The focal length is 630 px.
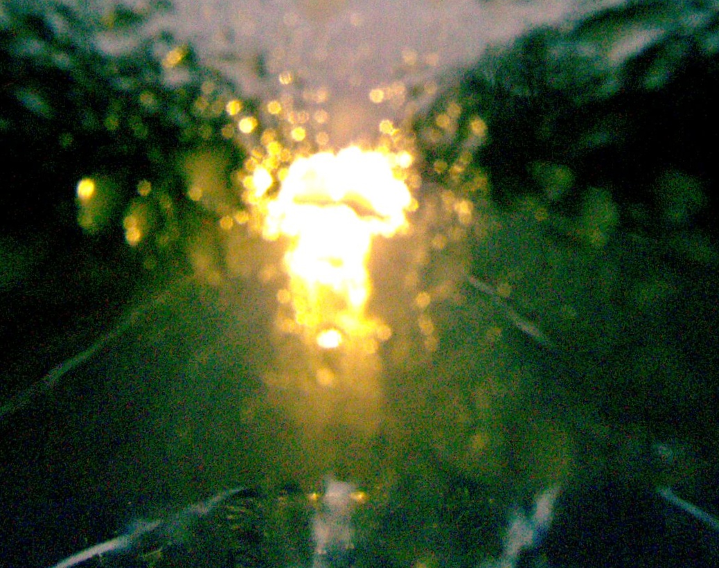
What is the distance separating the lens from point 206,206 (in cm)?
3038

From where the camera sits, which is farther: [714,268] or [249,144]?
[249,144]

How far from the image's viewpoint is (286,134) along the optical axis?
6804 centimetres

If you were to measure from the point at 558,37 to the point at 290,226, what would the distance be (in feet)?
138

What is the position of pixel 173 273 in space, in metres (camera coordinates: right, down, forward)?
(-3.08, -0.18, 10.38)

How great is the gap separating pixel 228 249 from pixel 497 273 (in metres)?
6.08

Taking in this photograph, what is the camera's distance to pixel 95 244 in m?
17.1

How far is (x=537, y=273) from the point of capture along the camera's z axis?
9357 millimetres

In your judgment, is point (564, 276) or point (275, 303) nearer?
point (275, 303)

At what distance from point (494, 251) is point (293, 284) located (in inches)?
183

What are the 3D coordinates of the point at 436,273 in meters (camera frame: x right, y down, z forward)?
(1.11, -0.17, 9.41)

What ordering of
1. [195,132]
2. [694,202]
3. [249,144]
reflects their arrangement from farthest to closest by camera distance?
[249,144] > [195,132] > [694,202]

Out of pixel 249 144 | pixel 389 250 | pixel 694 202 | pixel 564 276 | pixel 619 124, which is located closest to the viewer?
pixel 564 276

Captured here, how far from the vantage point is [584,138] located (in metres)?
26.1

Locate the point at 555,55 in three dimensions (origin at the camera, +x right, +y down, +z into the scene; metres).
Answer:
(13.03, -15.19, 40.64)

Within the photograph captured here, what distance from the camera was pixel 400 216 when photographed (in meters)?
19.2

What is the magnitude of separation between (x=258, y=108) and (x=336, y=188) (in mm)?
43858

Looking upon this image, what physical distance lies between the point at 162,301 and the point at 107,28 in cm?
4626

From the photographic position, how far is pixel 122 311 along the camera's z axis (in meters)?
7.80

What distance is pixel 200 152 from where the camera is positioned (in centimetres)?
2979

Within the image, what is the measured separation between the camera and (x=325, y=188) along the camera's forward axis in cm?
2366

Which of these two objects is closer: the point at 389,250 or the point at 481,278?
the point at 481,278

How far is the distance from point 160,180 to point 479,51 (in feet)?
138
